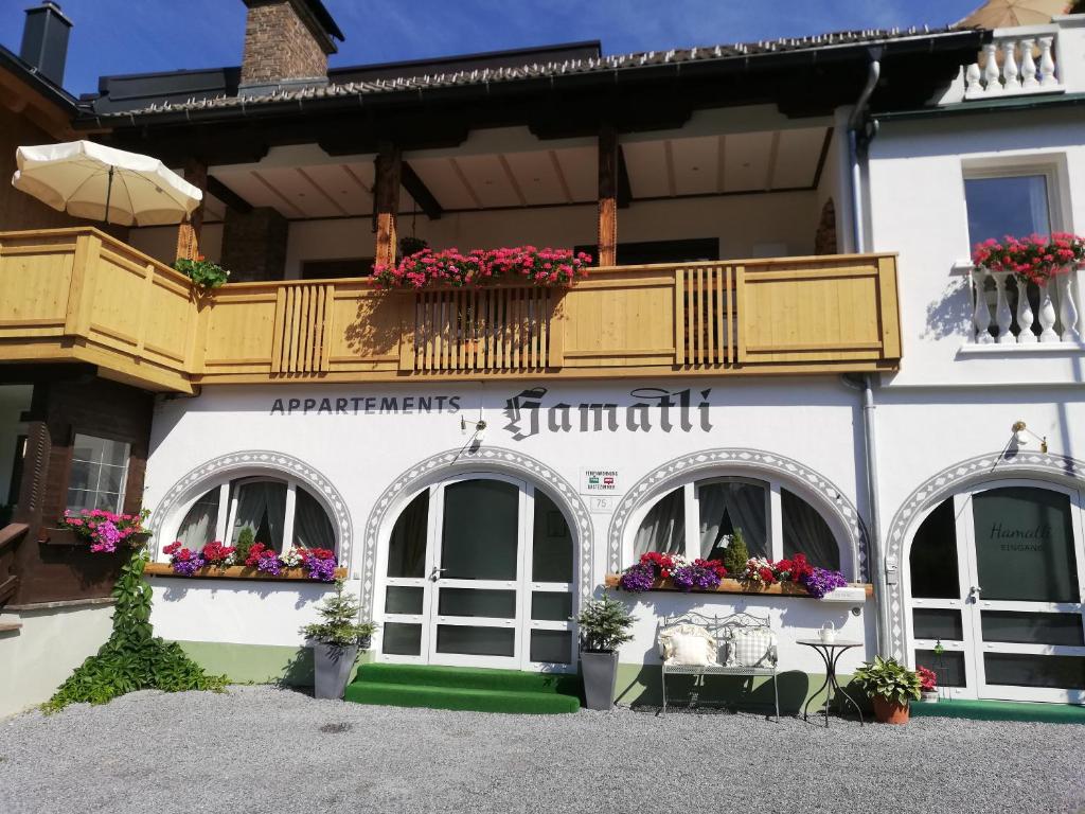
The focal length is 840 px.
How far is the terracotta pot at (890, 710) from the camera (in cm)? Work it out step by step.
Edges: (873, 710), (909, 710)
Real size ≈ 31.8 cm
Size in pixels = 909 - 873 = 36 px
Distance from the camera = focal length × real size / size in pixels = 840 × 31.8 / 36 = 742.0 cm
